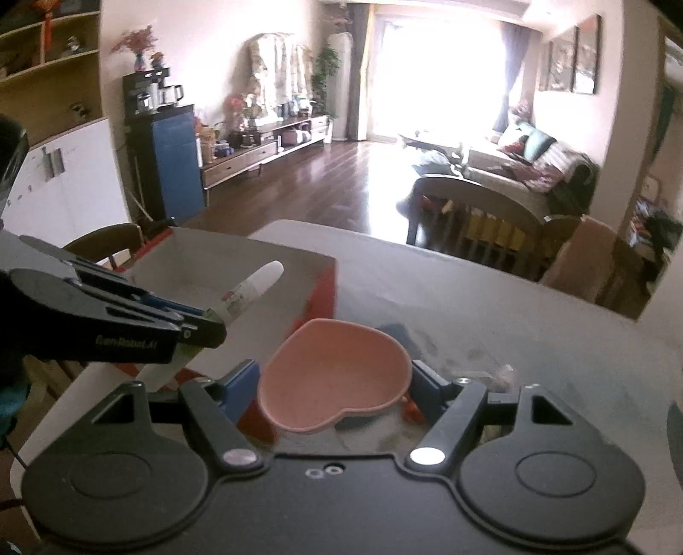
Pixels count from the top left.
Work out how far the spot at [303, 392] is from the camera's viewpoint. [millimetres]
139 millimetres
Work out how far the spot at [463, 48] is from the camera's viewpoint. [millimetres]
3289 millimetres
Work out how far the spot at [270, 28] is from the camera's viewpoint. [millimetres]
2661 millimetres
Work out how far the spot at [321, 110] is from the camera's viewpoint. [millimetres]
4090 millimetres
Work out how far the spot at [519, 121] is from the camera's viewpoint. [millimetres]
3485 millimetres
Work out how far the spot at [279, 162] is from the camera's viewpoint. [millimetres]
3574 millimetres
